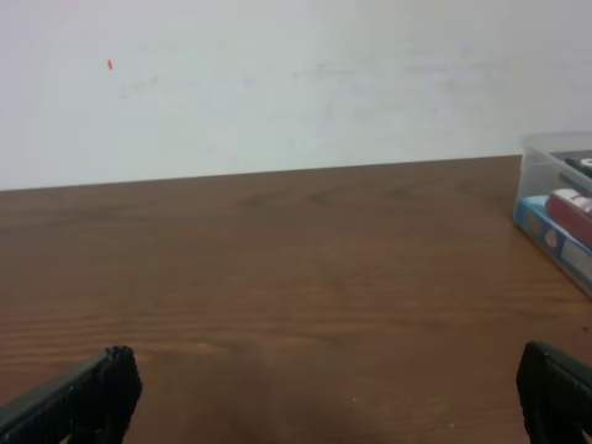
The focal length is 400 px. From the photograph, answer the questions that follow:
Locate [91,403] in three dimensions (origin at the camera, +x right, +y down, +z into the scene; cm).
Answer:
(-4.2, 3.7, 8.4)

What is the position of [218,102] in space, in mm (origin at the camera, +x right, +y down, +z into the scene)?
(-108, -168, 571)

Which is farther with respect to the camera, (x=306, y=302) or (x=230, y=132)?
(x=230, y=132)

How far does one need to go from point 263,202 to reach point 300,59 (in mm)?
201

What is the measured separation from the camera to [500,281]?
1.219 feet

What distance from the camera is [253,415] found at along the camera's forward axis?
0.897 ft

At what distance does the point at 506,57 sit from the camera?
21.83 inches

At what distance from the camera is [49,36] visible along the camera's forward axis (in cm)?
52.7

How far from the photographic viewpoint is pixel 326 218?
0.49 meters

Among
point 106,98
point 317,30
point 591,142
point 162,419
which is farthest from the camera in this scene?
point 106,98

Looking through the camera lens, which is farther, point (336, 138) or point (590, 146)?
point (336, 138)

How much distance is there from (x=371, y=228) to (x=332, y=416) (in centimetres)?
24.1

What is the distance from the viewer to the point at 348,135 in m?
0.60

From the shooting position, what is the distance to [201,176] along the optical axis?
61.9 cm

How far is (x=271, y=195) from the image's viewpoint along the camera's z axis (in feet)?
1.81

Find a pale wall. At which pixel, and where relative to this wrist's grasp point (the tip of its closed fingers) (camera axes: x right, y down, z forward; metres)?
(291, 74), offset (-0.010, -0.238, 0.459)

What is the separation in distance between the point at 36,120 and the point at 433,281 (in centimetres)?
56.9

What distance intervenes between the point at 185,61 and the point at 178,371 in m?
0.41
